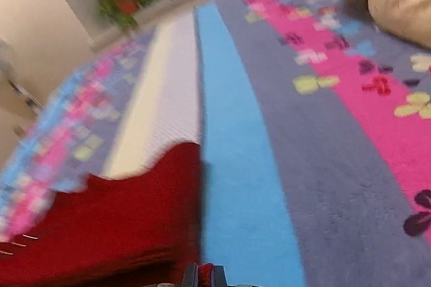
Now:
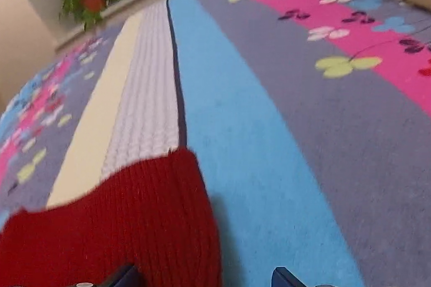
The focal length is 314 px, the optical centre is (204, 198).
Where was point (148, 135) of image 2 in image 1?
[180, 129]
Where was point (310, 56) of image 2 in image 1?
[292, 75]
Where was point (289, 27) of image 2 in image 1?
[285, 50]
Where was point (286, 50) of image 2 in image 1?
[278, 71]
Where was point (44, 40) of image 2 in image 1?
[80, 38]
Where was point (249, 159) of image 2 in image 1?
[240, 144]
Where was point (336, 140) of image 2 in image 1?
[292, 134]
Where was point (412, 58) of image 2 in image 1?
[362, 76]
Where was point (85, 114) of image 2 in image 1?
[131, 111]
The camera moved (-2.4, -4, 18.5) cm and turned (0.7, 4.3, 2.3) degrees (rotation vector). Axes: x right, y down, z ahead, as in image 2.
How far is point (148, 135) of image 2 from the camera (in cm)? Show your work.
Match in image 1: (180, 129)
Lens distortion: small
With the camera's turn undone = (180, 129) rotated by (-0.7, -4.3, -2.3) degrees = (154, 134)
Parallax in x = 154 - 148 = 6 px, too small to triangulate
Depth: about 37.3 cm
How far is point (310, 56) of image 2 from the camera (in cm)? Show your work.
Match in image 1: (292, 75)
Lens distortion: too large to triangulate
Depth: about 35.5 cm
